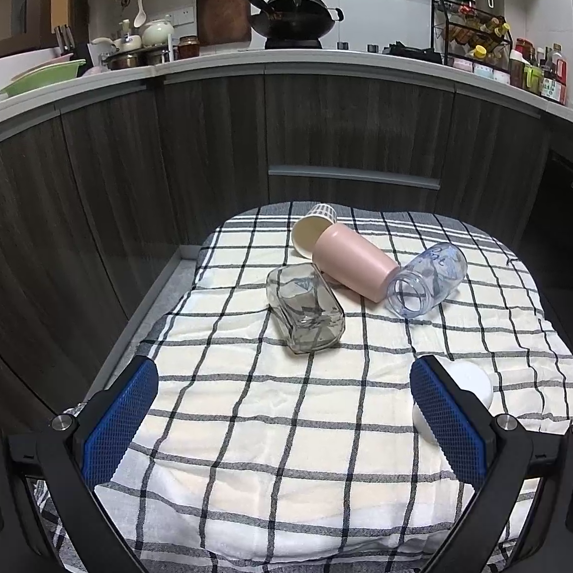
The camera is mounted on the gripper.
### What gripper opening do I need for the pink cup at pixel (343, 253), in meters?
0.067 m, roughly.

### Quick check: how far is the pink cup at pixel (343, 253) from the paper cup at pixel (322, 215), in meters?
Roughly 0.085 m.

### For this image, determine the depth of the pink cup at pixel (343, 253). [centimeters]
It's 39.6 cm away.

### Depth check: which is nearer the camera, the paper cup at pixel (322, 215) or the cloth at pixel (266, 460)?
The cloth, it seems.

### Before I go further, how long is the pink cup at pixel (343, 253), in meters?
Roughly 0.111 m at its longest.

